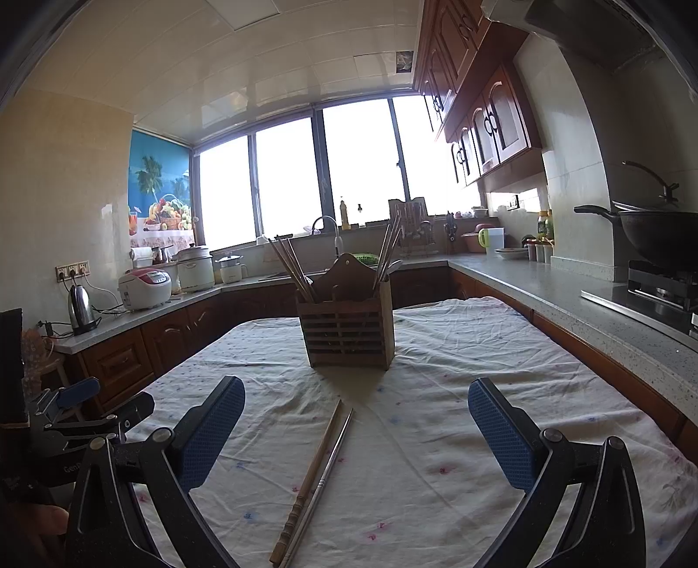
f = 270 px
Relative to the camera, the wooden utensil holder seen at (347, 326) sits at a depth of 16 inches.
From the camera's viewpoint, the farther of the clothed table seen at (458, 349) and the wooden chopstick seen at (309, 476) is the clothed table.
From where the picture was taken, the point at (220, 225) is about 85 inches away.
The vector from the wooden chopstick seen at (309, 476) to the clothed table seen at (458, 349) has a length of 12 inches.
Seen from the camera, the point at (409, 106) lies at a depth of 69 inches.
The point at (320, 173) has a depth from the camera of 77 inches.
